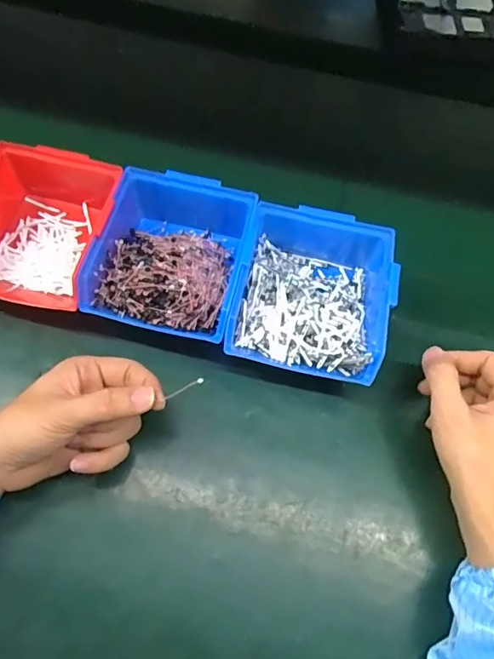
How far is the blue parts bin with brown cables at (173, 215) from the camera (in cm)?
42.1
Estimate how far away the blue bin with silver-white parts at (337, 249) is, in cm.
41.5
